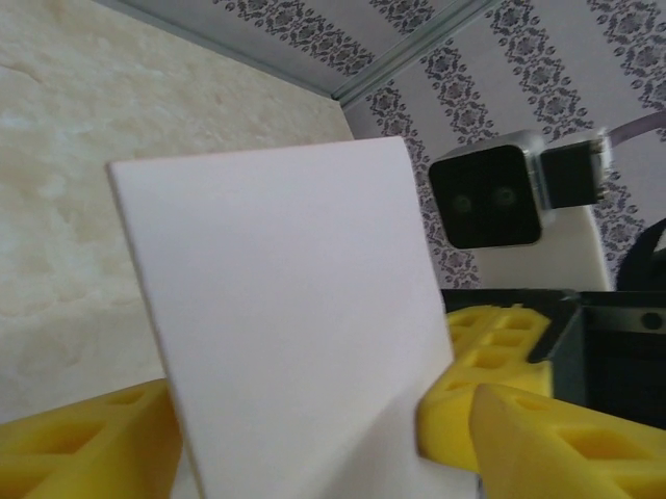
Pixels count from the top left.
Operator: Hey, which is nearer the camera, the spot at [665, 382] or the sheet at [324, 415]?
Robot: That's the sheet at [324, 415].
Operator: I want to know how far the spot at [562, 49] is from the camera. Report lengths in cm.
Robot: About 68.1 cm.
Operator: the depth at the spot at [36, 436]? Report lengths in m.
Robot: I'd say 0.068 m.
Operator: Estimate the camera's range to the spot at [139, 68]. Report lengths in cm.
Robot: Close to 43.6 cm.
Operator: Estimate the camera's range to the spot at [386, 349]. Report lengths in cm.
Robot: Roughly 10.2 cm from the viewpoint.
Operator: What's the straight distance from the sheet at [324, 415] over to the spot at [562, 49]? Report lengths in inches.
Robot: About 31.9 in apart.
